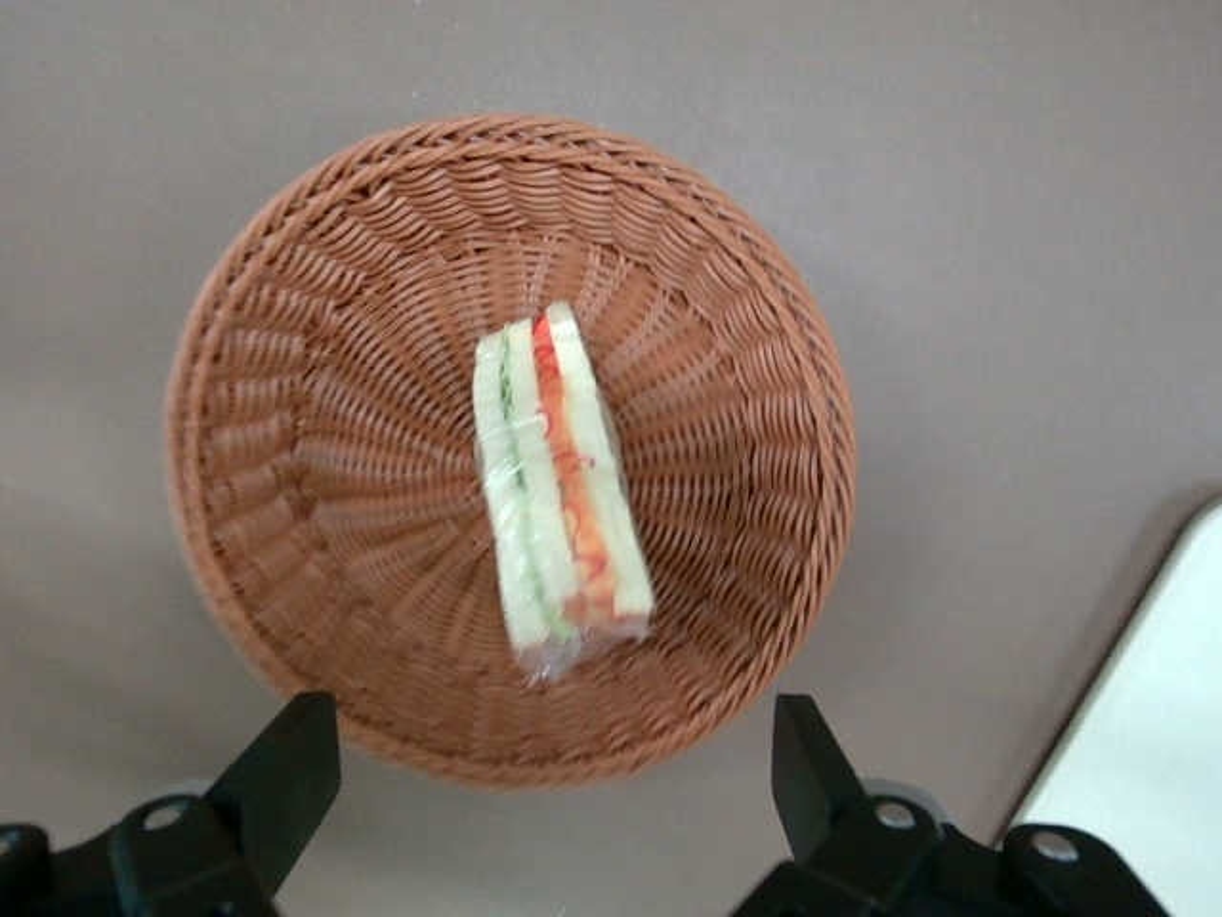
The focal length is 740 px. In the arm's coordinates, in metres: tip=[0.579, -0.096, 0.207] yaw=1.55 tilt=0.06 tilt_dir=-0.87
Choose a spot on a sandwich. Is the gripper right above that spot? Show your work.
Sandwich: pixel (556, 497)
Spot straight below the gripper: (590, 570)
Gap right in the picture ≈ -0.014 m
Gap up in the picture ≈ 0.020 m
Picture right, in the arm's axes = (cos(yaw), sin(yaw)) = (cos(1.55), sin(1.55)) = (0.021, 1.000)
Picture up, in the arm's axes = (-sin(yaw), cos(yaw)) = (-1.000, 0.021)
Move = gap right × picture right + gap up × picture up = -0.014 × (0.021, 1.000) + 0.020 × (-1.000, 0.021) = (-0.020, -0.014) m
New position = tip + move = (0.579, -0.096) + (-0.020, -0.014) = (0.559, -0.110) m
Length of the move = √((-0.020)² + (-0.014)²) = 0.024 m
Lined up (within 0.02 m)? 0.024 ≥ 0.02, so no
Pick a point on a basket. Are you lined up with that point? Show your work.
Basket: pixel (251, 383)
Spot straight below the gripper: (590, 570)
Gap right in the picture ≈ -0.157 m
Gap up in the picture ≈ 0.056 m
Picture right, in the arm's axes = (cos(yaw), sin(yaw)) = (cos(1.55), sin(1.55)) = (0.021, 1.000)
Picture up, in the arm's axes = (-sin(yaw), cos(yaw)) = (-1.000, 0.021)
Move = gap right × picture right + gap up × picture up = -0.157 × (0.021, 1.000) + 0.056 × (-1.000, 0.021) = (-0.059, -0.156) m
New position = tip + move = (0.579, -0.096) + (-0.059, -0.156) = (0.520, -0.252) m
Length of the move = √((-0.059)² + (-0.156)²) = 0.167 m
Lined up (within 0.02 m)? 0.167 ≥ 0.02, so no
